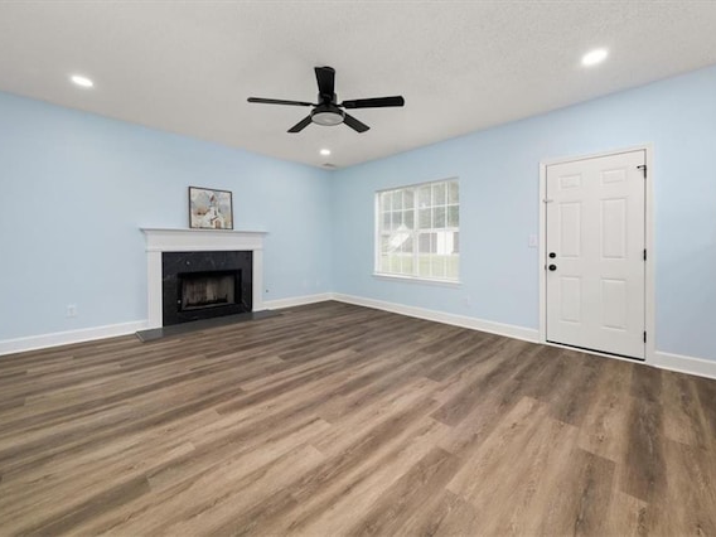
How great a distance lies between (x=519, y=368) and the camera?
300cm

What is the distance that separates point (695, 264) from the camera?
2894 millimetres

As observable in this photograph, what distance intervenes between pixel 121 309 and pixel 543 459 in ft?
15.6

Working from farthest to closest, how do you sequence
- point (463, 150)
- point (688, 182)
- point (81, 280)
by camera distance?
point (463, 150) > point (81, 280) > point (688, 182)

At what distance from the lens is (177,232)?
431cm

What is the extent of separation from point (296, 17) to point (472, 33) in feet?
4.29

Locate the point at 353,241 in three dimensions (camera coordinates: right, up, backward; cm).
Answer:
(-10, 55, -616)

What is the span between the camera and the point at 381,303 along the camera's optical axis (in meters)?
5.67

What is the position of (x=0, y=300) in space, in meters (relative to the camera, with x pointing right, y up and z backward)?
(-3.84, -0.35, -3.10)

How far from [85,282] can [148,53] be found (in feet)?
9.22

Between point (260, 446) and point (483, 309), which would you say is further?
point (483, 309)

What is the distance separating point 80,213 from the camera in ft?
11.7

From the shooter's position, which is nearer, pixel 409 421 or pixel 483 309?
pixel 409 421

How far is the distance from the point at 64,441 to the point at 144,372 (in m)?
1.02

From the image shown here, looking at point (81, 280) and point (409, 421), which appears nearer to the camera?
point (409, 421)

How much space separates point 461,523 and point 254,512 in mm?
903

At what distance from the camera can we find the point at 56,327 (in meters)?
3.43

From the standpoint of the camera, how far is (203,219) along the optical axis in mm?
4653

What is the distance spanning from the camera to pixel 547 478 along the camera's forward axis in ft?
5.21

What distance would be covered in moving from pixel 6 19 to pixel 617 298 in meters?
5.78

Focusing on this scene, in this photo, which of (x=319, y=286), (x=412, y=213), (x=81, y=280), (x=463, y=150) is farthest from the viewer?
(x=319, y=286)

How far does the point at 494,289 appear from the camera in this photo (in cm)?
419

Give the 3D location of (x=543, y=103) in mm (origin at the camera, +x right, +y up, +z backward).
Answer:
(2073, 1841, -3474)
